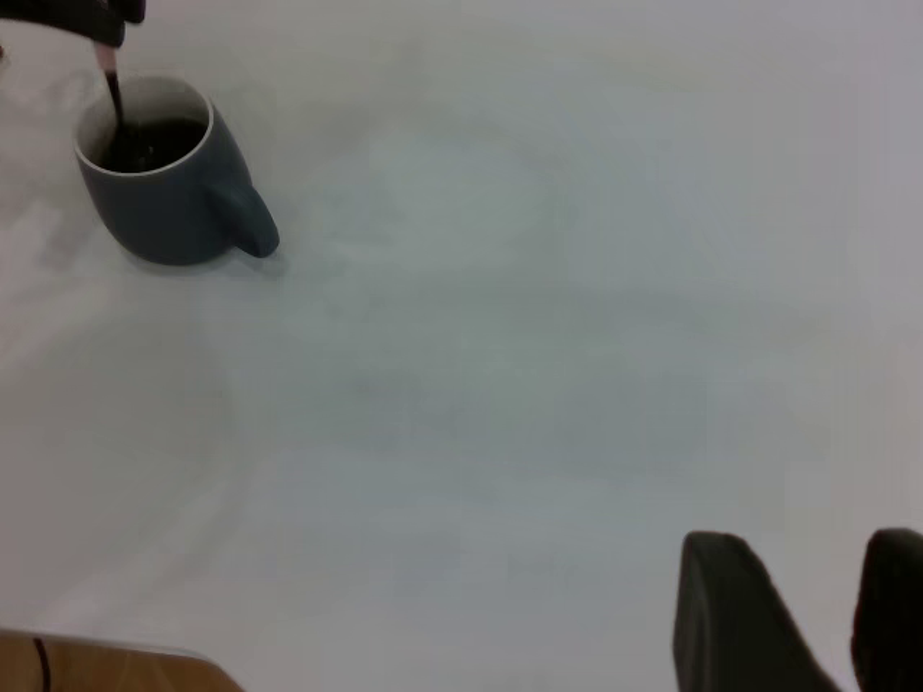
> How wide is the cup from the gripper's point of view?
roughly 4 in
